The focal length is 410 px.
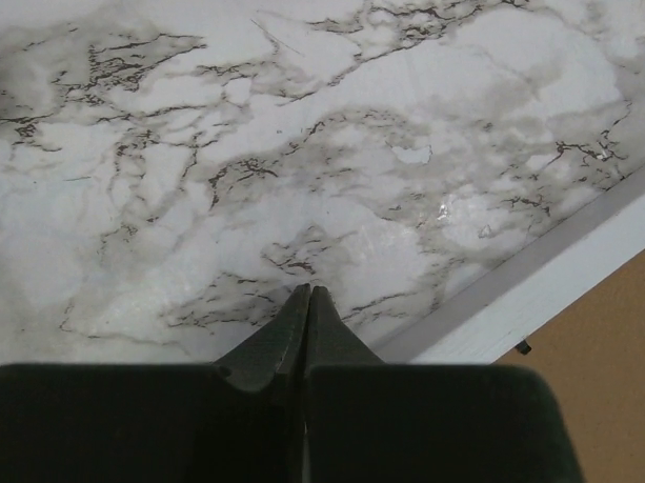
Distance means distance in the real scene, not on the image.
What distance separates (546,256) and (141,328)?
0.16m

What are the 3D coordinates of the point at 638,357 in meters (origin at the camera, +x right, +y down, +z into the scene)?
(0.139, 0.051, 0.176)

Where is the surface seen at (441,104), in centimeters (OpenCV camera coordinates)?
(4.9, -5.6, 16.7)

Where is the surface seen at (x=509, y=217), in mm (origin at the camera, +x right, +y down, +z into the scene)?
(79, -10, 171)

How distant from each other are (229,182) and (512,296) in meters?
0.12

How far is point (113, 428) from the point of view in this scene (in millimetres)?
31

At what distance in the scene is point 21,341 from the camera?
5.38 inches

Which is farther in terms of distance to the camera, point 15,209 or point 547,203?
point 547,203

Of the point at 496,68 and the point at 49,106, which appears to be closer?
the point at 49,106

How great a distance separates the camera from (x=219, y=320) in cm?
14.8

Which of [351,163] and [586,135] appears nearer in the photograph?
[351,163]

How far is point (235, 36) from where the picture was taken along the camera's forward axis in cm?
15.3

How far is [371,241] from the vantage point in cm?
16.0

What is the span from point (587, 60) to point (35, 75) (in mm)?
221

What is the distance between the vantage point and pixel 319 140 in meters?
0.16

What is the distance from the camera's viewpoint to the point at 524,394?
0.03 metres

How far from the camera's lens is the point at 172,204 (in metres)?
0.15

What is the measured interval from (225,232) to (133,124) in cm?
4.9

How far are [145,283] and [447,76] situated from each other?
0.466 feet

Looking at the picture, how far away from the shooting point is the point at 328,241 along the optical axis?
0.16m
